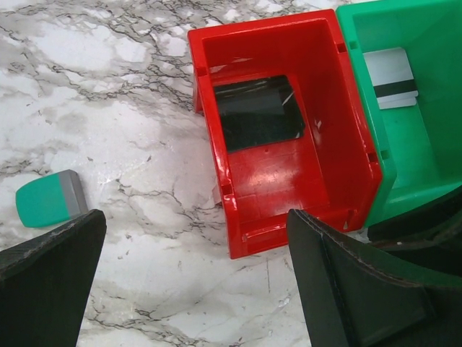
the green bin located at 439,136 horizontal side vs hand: Right.
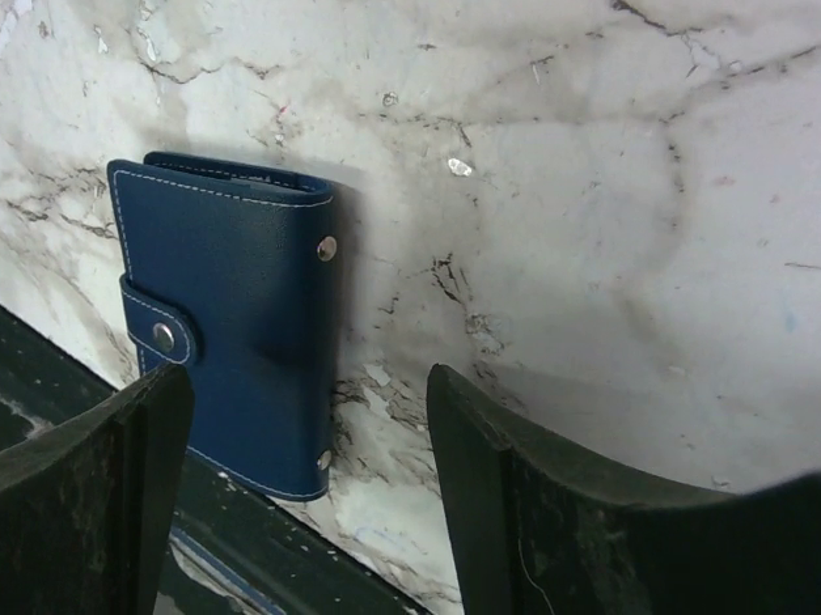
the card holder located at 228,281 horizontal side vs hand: Left.
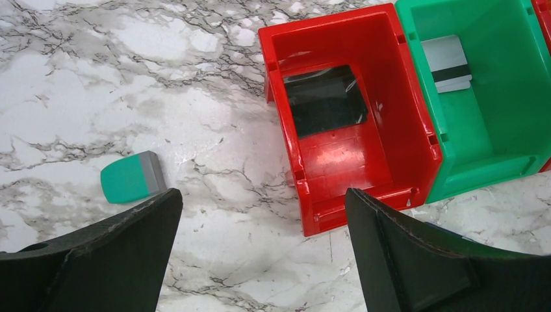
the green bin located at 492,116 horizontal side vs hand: Right.
